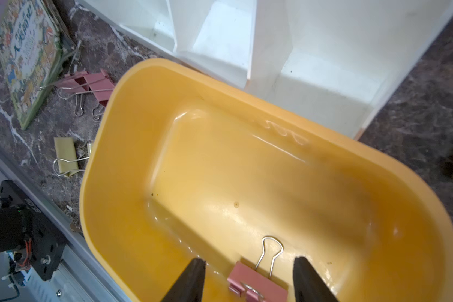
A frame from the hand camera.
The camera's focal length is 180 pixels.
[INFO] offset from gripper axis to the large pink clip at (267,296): right 17 mm, down 71 mm
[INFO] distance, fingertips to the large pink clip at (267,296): 78 mm
